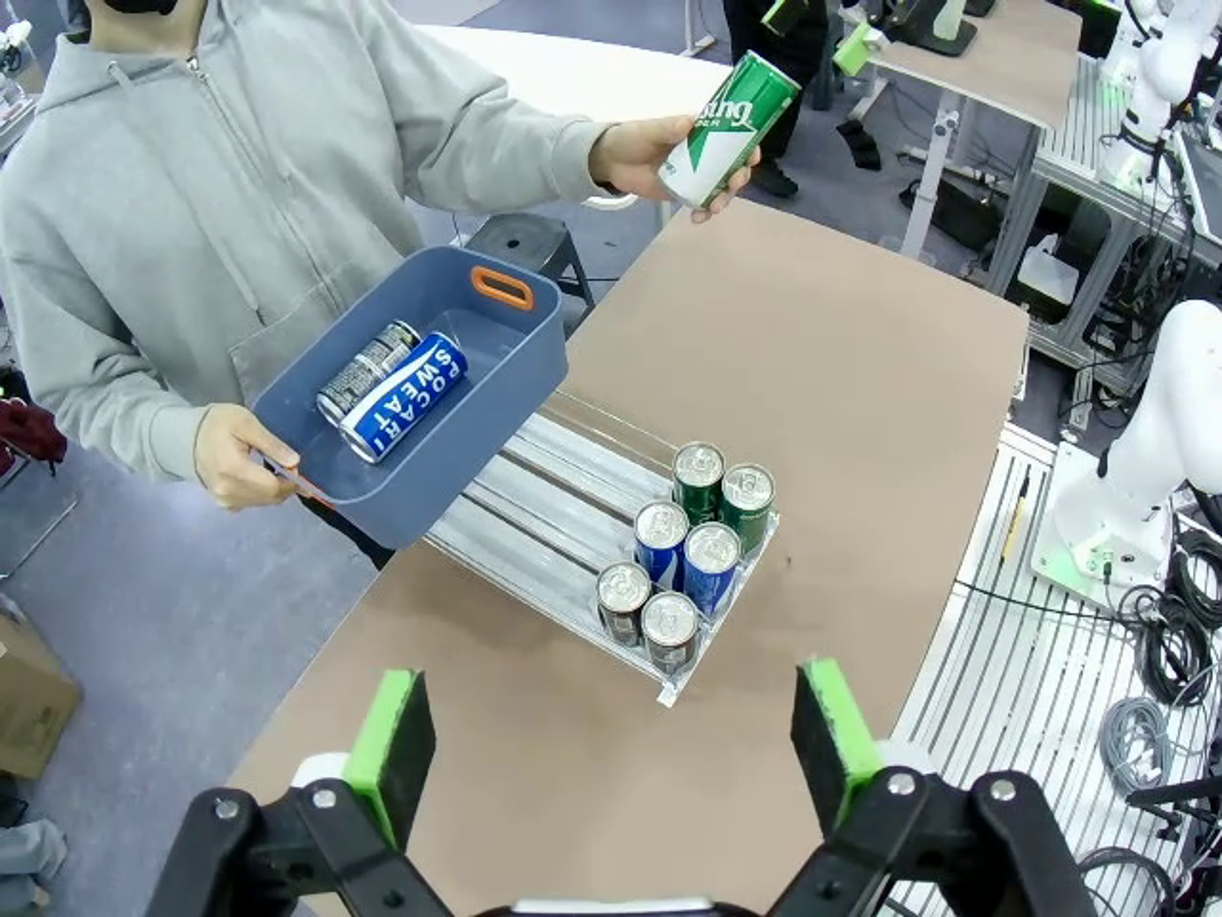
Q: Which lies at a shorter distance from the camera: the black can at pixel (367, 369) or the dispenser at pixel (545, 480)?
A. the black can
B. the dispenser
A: A
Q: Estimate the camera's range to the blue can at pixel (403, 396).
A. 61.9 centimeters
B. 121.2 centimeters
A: A
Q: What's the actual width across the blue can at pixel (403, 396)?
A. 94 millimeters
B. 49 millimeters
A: B
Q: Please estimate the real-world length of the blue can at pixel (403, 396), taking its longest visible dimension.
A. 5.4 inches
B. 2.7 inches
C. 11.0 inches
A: A
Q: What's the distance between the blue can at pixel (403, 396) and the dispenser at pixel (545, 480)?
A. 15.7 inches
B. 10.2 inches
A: B
